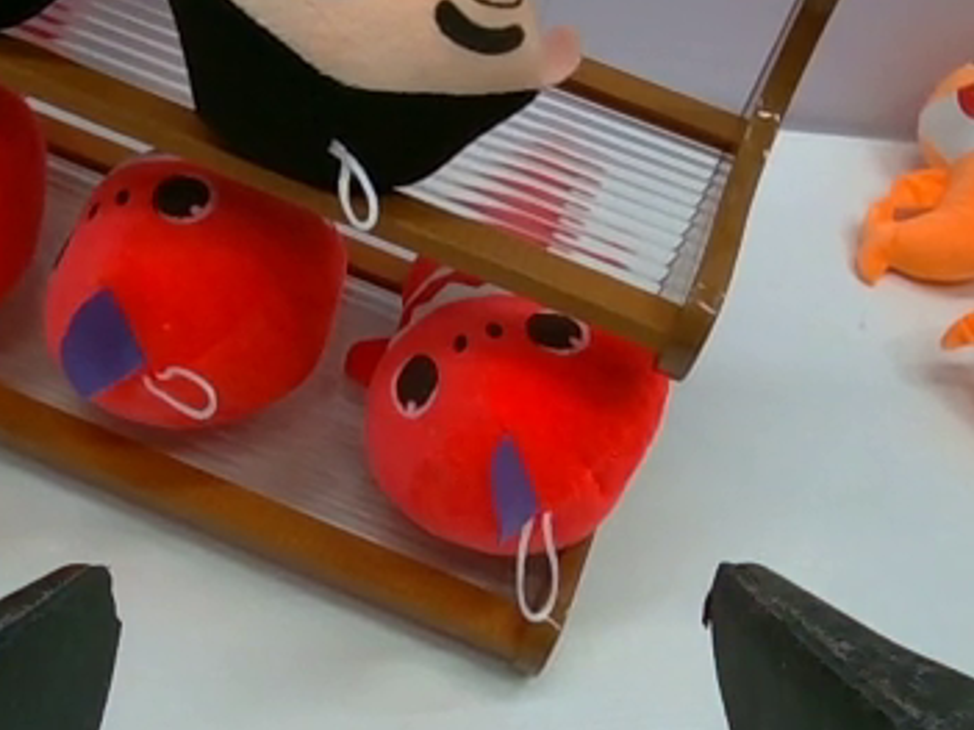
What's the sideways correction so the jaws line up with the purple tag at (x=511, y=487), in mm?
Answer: Right: 26 millimetres.
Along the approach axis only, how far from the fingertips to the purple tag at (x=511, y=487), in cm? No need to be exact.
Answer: Approx. 14 centimetres.
